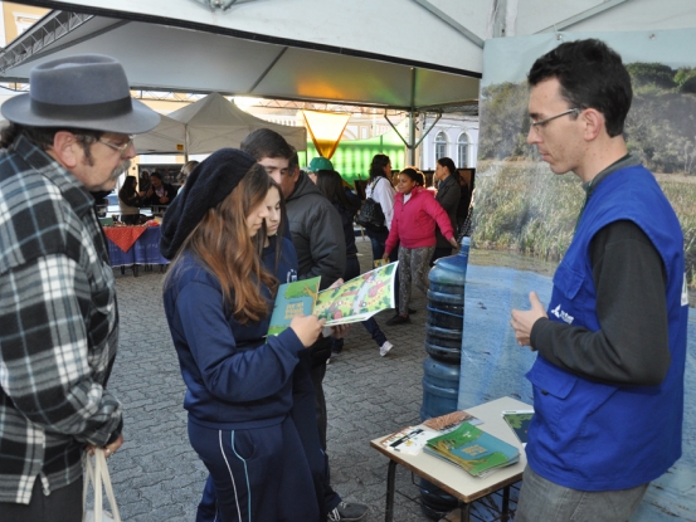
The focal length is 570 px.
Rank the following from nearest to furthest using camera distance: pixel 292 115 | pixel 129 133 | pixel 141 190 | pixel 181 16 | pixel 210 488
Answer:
pixel 129 133 → pixel 210 488 → pixel 181 16 → pixel 141 190 → pixel 292 115

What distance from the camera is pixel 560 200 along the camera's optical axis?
3068 millimetres

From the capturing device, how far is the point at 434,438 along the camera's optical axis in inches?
88.8

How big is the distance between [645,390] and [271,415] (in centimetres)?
110

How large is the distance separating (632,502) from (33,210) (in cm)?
167

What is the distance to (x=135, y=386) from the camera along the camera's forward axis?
15.9 feet

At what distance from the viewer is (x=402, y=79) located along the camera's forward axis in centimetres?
973

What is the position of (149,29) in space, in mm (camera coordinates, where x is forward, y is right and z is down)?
(6738, -2391, -2783)

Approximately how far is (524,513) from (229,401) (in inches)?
36.4

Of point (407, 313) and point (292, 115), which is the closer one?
point (407, 313)

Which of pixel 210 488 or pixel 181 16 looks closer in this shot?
pixel 210 488

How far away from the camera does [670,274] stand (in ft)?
4.46

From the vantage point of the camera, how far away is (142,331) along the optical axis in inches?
260

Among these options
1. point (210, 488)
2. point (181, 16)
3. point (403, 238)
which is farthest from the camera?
point (403, 238)

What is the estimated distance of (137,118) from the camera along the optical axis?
1.49 metres

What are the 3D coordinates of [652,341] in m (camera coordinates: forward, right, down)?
(1.30, 0.69, 0.18)

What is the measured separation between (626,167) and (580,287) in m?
0.32

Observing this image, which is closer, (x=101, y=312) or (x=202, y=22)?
(x=101, y=312)

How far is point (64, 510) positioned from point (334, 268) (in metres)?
1.93

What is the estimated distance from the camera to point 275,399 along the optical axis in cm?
187

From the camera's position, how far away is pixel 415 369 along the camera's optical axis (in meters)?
5.35

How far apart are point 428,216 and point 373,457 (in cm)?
352

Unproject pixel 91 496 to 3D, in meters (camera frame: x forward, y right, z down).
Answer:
(3.18, -1.46, 1.34)
